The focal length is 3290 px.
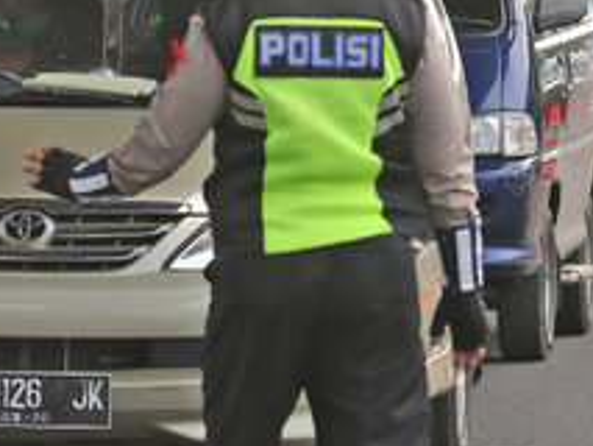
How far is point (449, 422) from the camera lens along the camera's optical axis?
10.5m

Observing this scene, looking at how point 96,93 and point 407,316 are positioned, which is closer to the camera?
point 407,316

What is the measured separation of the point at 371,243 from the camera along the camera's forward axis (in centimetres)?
705

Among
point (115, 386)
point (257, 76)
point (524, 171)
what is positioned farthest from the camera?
point (524, 171)

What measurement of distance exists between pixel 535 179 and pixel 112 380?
14.1 ft

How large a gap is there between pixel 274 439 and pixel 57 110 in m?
2.47

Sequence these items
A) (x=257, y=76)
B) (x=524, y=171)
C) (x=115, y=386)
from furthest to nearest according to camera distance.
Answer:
(x=524, y=171) → (x=115, y=386) → (x=257, y=76)

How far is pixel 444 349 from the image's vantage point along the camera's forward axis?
9761 millimetres

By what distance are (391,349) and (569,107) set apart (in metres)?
6.66

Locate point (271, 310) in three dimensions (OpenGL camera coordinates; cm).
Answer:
(-5, -19, -706)

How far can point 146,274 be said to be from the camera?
885cm

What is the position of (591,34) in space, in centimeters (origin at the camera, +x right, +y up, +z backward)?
(129, 82, -1445)

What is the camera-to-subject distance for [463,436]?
35.5ft

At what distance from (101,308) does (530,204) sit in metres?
4.23

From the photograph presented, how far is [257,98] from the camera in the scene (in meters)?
6.96

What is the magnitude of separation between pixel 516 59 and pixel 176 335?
4133 millimetres

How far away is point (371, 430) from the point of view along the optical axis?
7166mm

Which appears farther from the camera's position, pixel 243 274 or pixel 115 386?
pixel 115 386

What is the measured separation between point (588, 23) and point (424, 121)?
7346 millimetres

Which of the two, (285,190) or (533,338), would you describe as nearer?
(285,190)

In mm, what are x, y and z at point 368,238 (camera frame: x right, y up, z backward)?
(154, -33, -7044)

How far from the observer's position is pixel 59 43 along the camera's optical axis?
32.5ft

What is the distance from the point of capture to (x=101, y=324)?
8.80 meters
